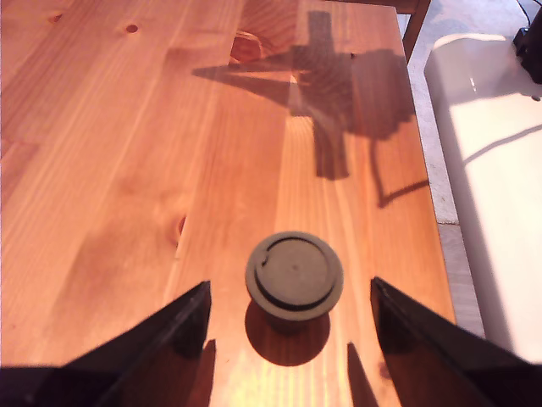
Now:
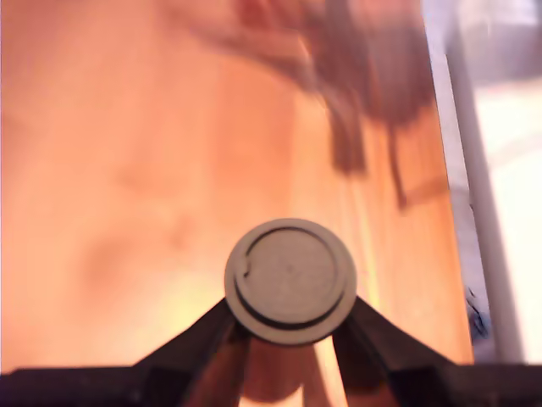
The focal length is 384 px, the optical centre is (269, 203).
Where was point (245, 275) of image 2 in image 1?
moved
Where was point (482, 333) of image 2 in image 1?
moved
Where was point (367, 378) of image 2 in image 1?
on the gripper
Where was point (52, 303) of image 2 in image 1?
[39, 298]
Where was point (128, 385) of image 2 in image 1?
on the gripper
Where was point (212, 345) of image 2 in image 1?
on the gripper
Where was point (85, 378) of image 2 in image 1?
on the gripper
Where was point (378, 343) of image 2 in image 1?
on the gripper
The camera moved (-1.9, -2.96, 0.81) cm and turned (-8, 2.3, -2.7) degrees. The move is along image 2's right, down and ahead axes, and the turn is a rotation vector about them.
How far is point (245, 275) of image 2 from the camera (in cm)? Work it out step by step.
Same point in image 1: it moved, so can't triangulate
Depth by eye ≈ 9.9 cm
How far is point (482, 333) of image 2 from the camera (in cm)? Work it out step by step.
Same point in image 1: it moved, so can't triangulate
Depth by eye ≈ 18.3 cm
